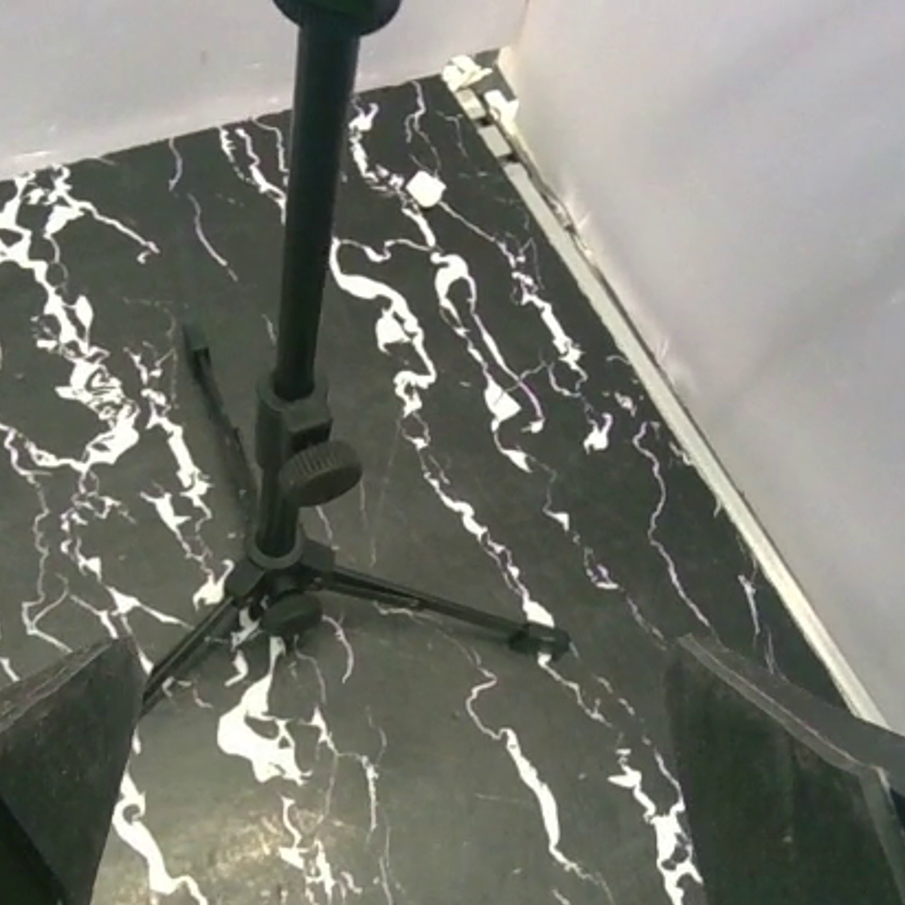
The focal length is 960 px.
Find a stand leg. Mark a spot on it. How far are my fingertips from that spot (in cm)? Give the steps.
Where the fingertips would meet: pixel (362, 647), depth ≈ 14.9 cm
Stand leg: pixel (537, 640), depth ≈ 39.2 cm
Ahead = object depth - fingertip depth = 39.2 - 14.9 = 24.3 cm
Right of the fingertips ≈ 5.9 cm
Down from the fingertips ≈ 2.6 cm
Distance = sqrt(ahead^2 + right^2 + down^2) = sqrt(24.3^2 + 5.9^2 + 2.6^2) = 25.1 cm
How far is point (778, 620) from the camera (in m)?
0.427
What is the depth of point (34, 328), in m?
0.418
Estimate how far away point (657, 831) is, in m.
0.379
